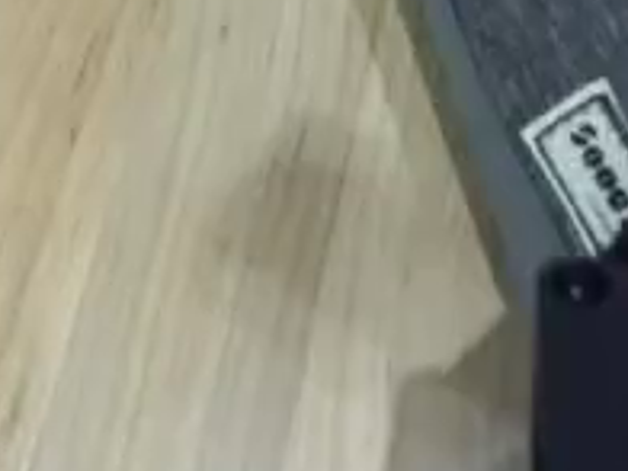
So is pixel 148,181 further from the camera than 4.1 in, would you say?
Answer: Yep.
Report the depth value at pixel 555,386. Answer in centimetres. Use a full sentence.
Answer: From the lens, pixel 555,386 is about 14.2 cm away.
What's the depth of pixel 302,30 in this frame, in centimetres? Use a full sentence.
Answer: From the lens, pixel 302,30 is about 26.9 cm away.
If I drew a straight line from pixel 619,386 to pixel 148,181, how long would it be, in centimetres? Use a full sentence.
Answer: The distance from pixel 619,386 to pixel 148,181 is 13.8 cm.
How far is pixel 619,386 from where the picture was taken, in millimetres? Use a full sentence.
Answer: The camera sees pixel 619,386 at a depth of 140 mm.
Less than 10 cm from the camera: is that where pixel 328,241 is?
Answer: Nope.
